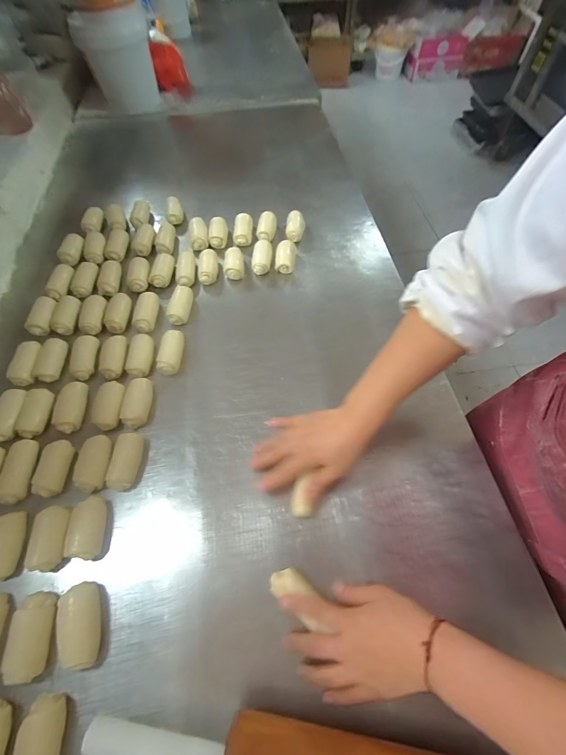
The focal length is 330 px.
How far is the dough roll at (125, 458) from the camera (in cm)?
44.5
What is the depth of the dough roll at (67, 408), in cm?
48.3
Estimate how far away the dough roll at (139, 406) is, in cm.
49.3
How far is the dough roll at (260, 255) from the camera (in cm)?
64.2
